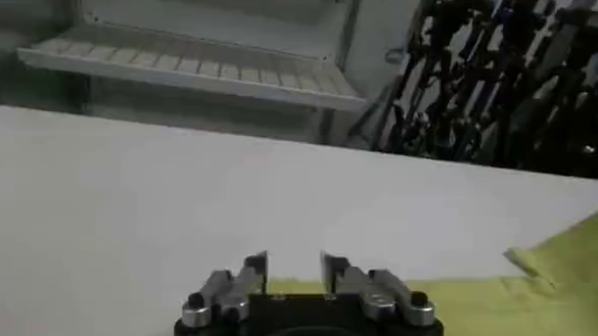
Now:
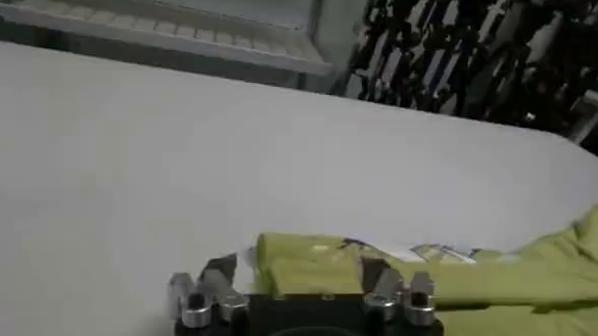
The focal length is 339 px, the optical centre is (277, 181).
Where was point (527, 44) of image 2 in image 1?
[583, 70]
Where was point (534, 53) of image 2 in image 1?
[588, 78]
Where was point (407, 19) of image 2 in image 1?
[447, 48]
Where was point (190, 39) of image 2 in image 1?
[214, 77]
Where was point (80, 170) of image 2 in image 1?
[77, 307]
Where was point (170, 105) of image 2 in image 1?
[193, 183]
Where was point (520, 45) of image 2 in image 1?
[575, 71]
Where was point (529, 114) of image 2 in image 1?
[587, 147]
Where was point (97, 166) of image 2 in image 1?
[100, 298]
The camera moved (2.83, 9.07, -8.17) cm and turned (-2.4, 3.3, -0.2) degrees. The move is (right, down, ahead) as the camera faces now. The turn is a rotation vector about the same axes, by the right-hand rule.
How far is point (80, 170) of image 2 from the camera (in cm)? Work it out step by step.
Match in image 1: (77, 307)
Lens distortion: small
With the camera's turn undone = (77, 307) rotated by (2.4, -3.3, 0.2) degrees = (53, 295)
Shift in y = 295 − 170 = 125 px
Pixels from centre = 295 − 181 = 114 px
Depth = (focal length × move down − pixels from centre × move ahead) ÷ shift = (339 × 9.07 − 114 × (-8.17)) ÷ 125 = (3074.73 − (-931.38)) ÷ 125 = 4006.11 ÷ 125 = 32.0 cm
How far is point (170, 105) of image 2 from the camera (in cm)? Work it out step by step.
Match in image 1: (193, 183)
Lens distortion: small
With the camera's turn undone = (193, 183) rotated by (2.4, -3.3, 0.2) degrees = (172, 168)
Shift in y = 168 − 105 = 63 px
Pixels from centre = 168 − 181 = -13 px
Depth = (focal length × move down − pixels from centre × move ahead) ÷ shift = (339 × 9.07 − (-13) × (-8.17)) ÷ 63 = (3074.73 − 106.21) ÷ 63 = 2968.52 ÷ 63 = 47.1 cm
